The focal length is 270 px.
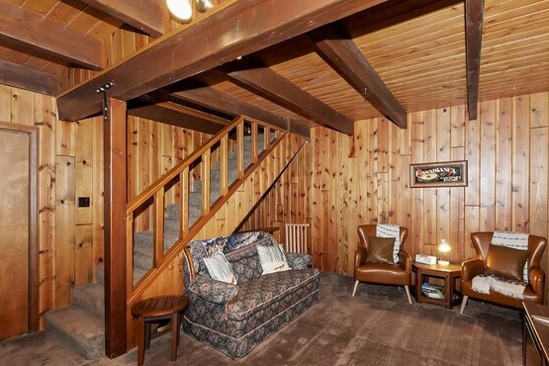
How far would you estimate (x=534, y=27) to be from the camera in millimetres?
1803

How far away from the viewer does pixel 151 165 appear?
157 inches

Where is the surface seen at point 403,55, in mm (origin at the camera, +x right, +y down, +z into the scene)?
(1078, -1057, 2256)

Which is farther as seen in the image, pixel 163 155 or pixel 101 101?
pixel 163 155

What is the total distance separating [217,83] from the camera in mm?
3022

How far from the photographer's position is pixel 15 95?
9.21 feet

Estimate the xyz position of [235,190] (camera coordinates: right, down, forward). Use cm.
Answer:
(-46, 10, 339)

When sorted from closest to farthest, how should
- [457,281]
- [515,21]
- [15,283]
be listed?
1. [515,21]
2. [15,283]
3. [457,281]

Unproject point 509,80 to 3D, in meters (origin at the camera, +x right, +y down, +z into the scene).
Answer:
(2.45, -1.06, 2.73)

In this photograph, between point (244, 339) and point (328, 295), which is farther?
point (328, 295)

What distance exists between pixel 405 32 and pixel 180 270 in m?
2.82

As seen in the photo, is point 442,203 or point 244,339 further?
point 442,203

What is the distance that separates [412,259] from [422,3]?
3.21 m

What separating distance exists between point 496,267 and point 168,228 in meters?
3.98

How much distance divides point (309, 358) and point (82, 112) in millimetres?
3098

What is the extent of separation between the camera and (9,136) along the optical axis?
2.78 m

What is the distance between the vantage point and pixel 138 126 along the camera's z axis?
153 inches

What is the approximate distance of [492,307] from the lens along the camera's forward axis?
10.1 ft

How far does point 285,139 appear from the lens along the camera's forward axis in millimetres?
4320

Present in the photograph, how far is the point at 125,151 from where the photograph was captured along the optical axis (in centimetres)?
250

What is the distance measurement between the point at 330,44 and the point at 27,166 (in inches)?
122

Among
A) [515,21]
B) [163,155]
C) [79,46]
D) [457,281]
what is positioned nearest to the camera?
[515,21]

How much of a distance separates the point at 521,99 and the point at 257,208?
14.4 feet
